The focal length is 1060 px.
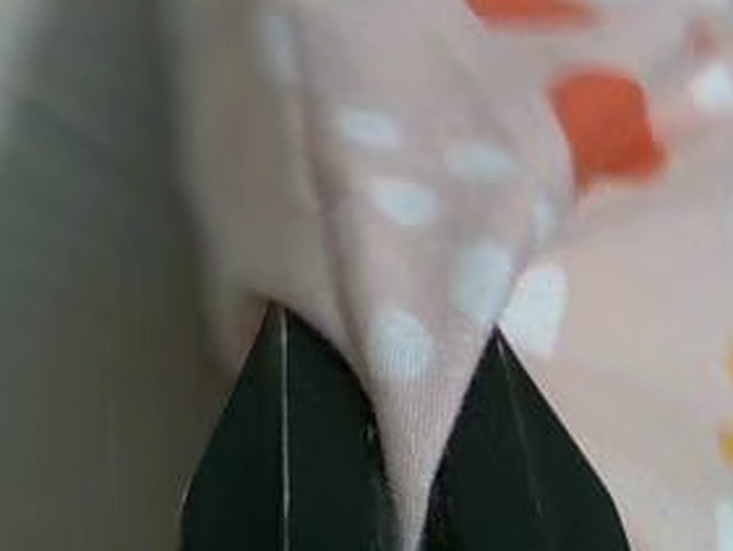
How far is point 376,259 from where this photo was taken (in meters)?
0.089

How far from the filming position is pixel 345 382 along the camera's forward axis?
8.2 cm

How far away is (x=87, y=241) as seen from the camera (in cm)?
24.2

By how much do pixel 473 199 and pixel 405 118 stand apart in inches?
0.50

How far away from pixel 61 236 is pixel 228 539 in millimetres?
180

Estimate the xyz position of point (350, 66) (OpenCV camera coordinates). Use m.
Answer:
(-0.002, -0.024, 0.118)

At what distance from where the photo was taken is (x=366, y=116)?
0.352ft

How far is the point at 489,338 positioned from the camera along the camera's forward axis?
90 mm

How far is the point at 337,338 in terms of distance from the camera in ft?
0.275

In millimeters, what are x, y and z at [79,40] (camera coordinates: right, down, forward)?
(-75, -61, 266)

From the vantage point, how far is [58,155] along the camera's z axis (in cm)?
24.7

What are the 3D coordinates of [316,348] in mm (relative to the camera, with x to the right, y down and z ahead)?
(-4, 6, 84)

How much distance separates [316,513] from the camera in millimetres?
72

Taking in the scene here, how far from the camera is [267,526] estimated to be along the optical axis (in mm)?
71
